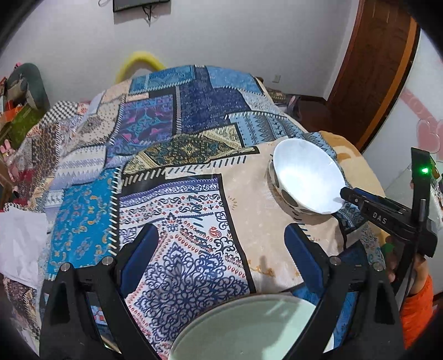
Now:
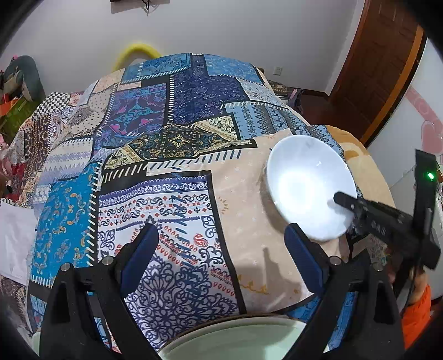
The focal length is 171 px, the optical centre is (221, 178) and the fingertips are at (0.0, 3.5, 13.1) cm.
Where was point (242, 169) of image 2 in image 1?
[247, 172]
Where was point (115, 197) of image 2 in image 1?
[136, 198]
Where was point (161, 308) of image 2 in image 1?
[182, 292]
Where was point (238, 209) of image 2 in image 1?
[246, 205]
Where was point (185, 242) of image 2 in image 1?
[202, 234]
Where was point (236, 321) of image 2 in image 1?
[248, 298]
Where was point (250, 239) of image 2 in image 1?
[256, 230]
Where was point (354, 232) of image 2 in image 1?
[347, 224]
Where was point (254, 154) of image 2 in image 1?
[257, 159]
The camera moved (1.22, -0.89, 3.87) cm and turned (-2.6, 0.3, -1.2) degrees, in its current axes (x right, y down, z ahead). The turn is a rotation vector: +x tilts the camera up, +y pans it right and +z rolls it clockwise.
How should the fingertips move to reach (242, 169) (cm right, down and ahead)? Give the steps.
In image 1: (247, 172)
Lens distortion: small
Without the rotation = (247, 172) rotated by (2.6, -0.3, 1.2) degrees = (246, 165)
Shift in x = 246 − 242 = 4 px, too small to triangulate
Depth by eye ≈ 23.1 cm
Right of the camera ≈ 2.7 cm
Down from the camera ≈ -1.3 cm
Offset = (right, down, depth) − fingertips = (2.7, -1.3, 23.1) − (0.0, 3.5, 13.1) = (2.7, -4.8, 10.0) cm
Would the fingertips close on that exact spot? no
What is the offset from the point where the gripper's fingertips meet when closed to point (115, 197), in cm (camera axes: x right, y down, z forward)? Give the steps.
In image 1: (136, 198)
Lens distortion: too large to triangulate
Depth by eye ≈ 19.8 cm
Right of the camera ≈ -14.4 cm
Down from the camera ≈ 2.5 cm
Offset = (right, down, depth) − fingertips = (-14.4, 2.5, 19.8) − (0.0, 3.5, 13.1) = (-14.4, -1.0, 6.7) cm
Would the fingertips close on that exact spot? no
